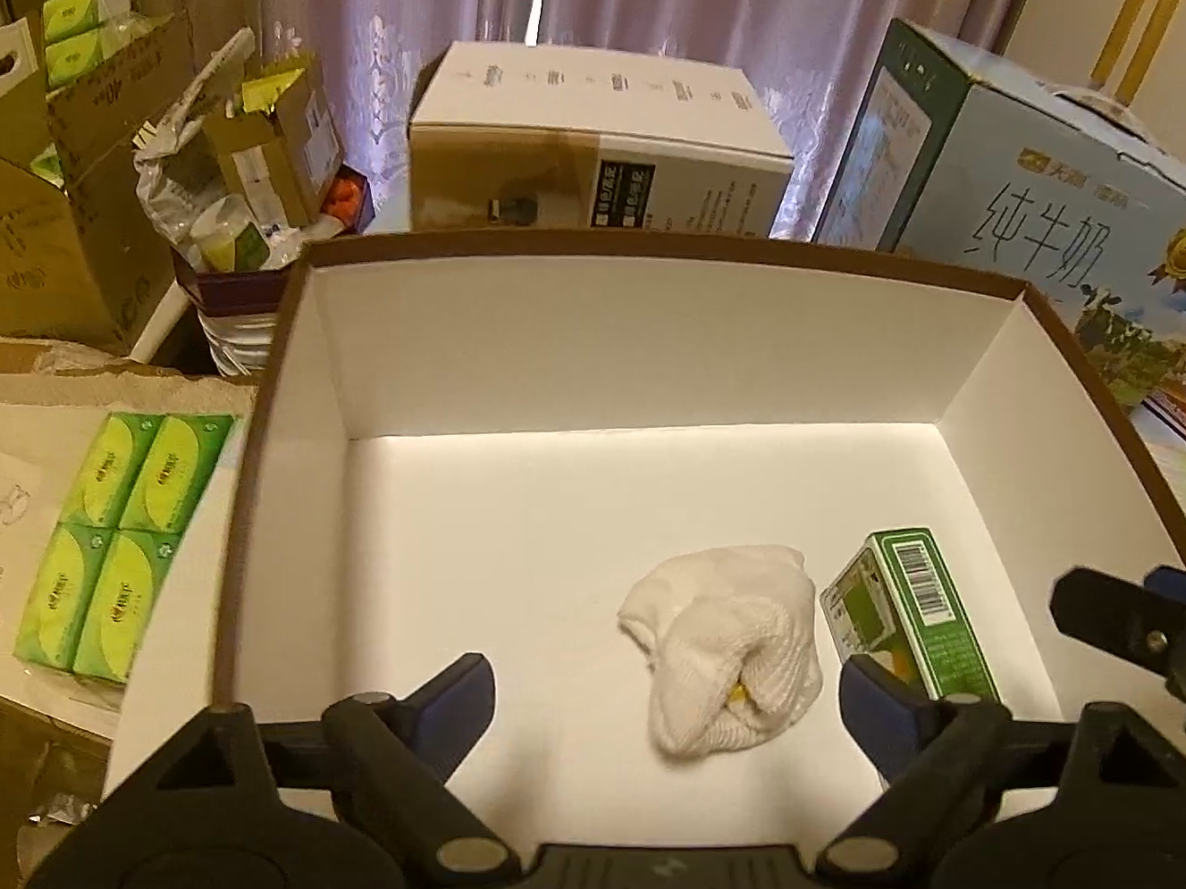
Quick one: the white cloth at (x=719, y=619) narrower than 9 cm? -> Yes
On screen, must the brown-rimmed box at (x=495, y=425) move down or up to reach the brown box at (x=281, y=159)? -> Up
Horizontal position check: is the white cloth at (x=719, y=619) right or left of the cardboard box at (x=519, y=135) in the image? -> Right
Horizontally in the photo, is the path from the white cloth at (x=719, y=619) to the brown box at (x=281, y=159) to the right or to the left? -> Left
